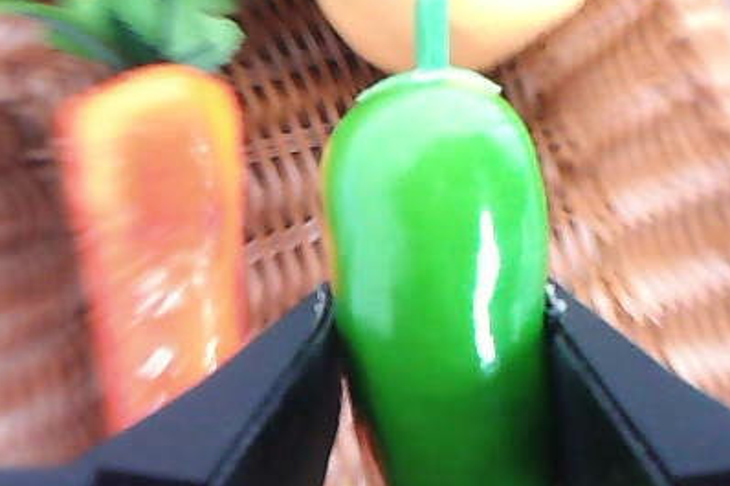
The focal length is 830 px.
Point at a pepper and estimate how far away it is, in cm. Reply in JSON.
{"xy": [442, 305], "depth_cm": 9.9}
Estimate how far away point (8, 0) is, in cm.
19.6
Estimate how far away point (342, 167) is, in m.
0.105
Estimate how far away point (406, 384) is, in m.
0.102
